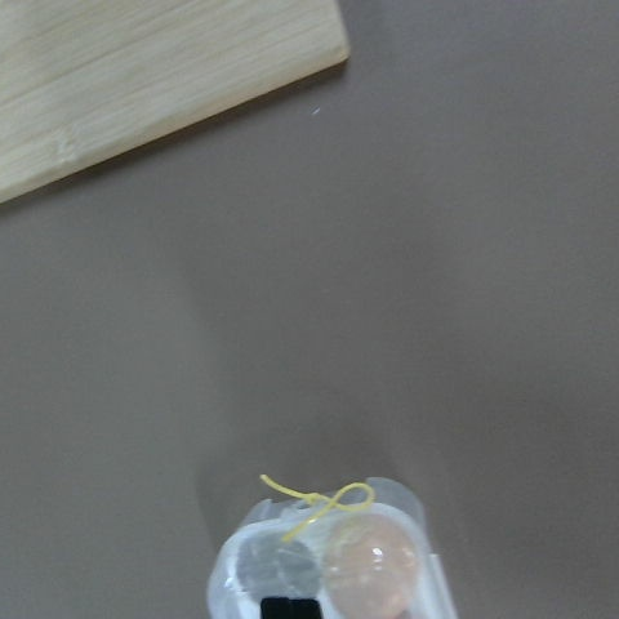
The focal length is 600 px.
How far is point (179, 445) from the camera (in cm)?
33.0
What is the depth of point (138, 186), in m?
0.31
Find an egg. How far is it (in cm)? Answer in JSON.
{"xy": [370, 557], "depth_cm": 25.0}
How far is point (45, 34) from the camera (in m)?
0.30
